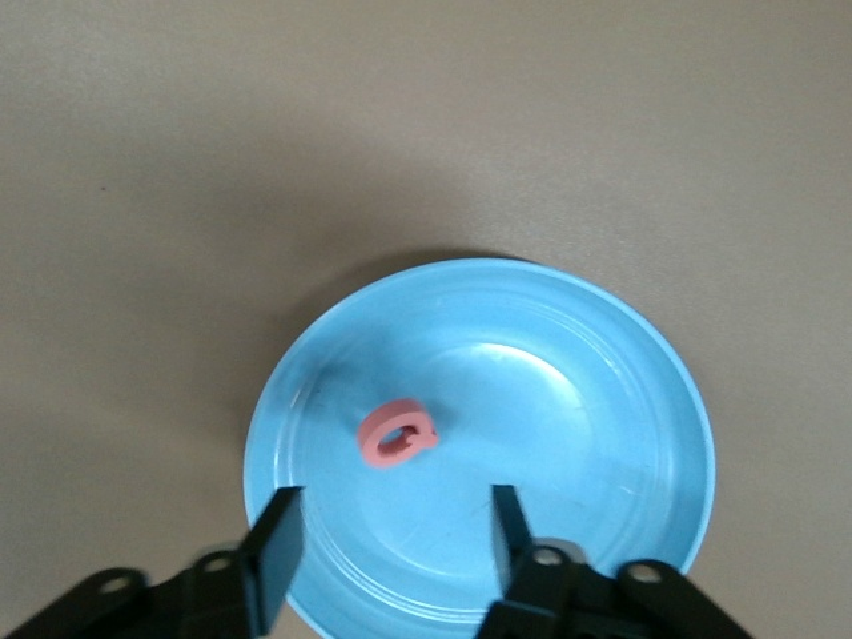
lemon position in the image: not in the image
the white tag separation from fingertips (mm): not found
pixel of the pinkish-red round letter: <396, 434>
